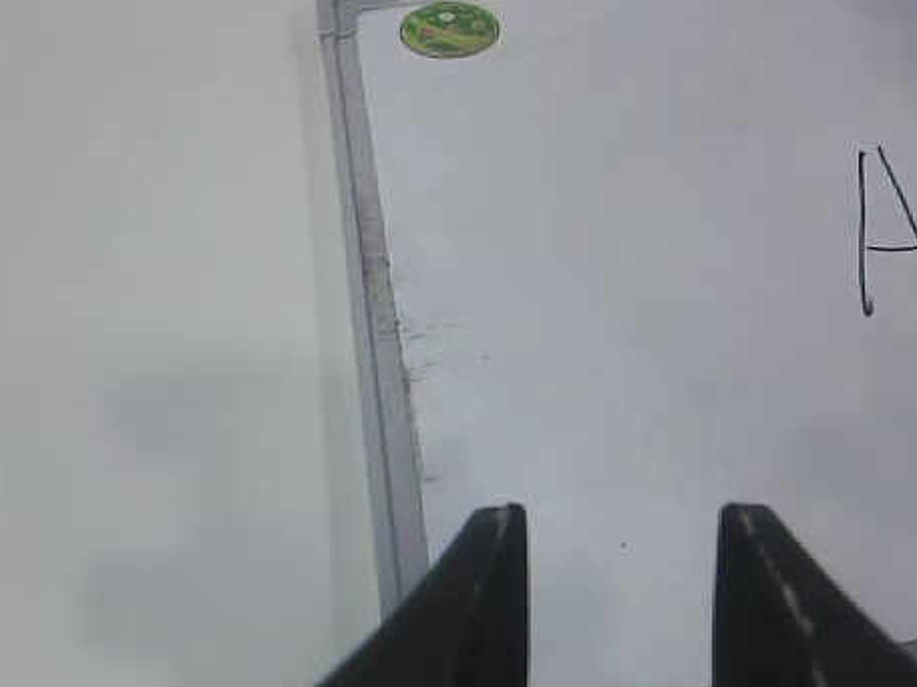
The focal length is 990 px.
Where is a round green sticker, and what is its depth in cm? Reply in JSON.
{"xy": [445, 29], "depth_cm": 54.7}
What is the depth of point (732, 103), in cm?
51.1
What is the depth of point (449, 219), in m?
0.450
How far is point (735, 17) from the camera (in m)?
0.563
